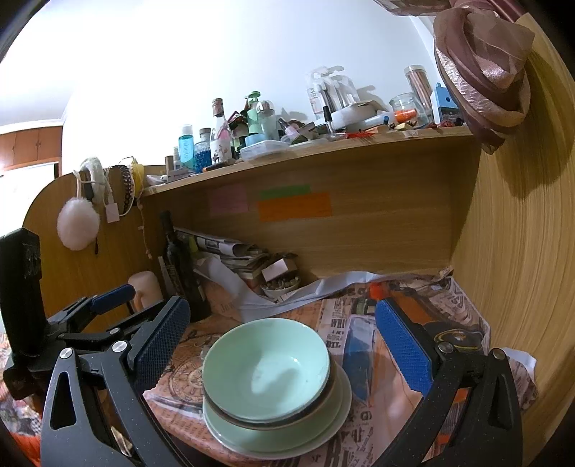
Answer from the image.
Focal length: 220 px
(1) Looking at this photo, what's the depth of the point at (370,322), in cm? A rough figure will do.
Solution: 40 cm
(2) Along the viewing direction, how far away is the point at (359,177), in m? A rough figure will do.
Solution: 0.50 m
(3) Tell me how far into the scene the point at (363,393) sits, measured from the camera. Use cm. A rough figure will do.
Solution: 23 cm
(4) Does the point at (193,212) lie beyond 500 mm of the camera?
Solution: Yep
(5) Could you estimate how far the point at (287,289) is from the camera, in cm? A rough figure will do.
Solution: 55 cm
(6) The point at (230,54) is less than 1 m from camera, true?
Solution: Yep
